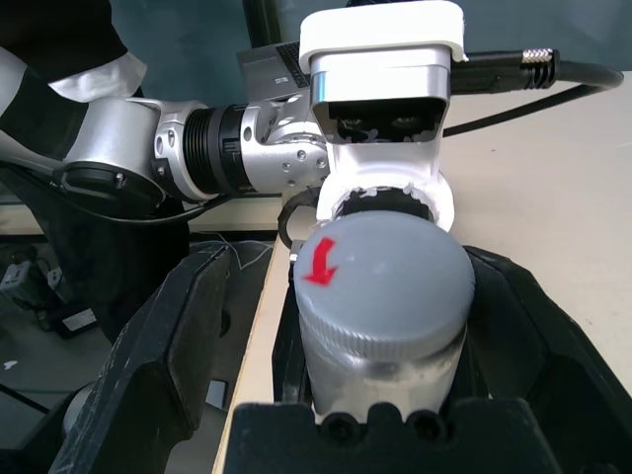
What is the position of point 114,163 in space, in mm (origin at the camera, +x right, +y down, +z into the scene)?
(-131, -50, 259)

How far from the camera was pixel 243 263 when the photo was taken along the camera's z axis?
126.3cm

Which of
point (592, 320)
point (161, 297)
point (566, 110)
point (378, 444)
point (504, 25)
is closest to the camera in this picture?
point (378, 444)

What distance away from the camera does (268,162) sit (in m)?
0.237

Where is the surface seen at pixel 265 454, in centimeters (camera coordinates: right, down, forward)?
(-0.6, 3.2, 5.6)

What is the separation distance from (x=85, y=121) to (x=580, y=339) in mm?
302

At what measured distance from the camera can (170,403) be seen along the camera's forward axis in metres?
0.082

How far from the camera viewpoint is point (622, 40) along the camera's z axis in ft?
3.001

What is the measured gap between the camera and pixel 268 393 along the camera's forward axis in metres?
0.271

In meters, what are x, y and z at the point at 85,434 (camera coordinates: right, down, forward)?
(-0.037, 0.033, 0.064)

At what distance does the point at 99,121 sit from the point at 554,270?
1.190 ft

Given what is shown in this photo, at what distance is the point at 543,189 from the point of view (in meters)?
0.392

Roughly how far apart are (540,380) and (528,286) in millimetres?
24

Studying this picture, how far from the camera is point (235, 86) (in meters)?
1.085

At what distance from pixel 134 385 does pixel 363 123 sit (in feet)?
0.407

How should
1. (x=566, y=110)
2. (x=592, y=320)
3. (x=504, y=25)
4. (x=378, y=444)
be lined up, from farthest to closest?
(x=504, y=25) → (x=566, y=110) → (x=592, y=320) → (x=378, y=444)

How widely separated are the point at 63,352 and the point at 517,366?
4.697ft

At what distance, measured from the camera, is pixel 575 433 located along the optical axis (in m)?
0.071

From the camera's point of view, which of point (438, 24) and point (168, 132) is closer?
point (438, 24)

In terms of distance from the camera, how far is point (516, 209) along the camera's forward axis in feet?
1.230

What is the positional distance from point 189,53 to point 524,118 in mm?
880

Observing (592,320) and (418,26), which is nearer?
(418,26)

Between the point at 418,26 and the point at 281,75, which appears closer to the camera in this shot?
the point at 418,26
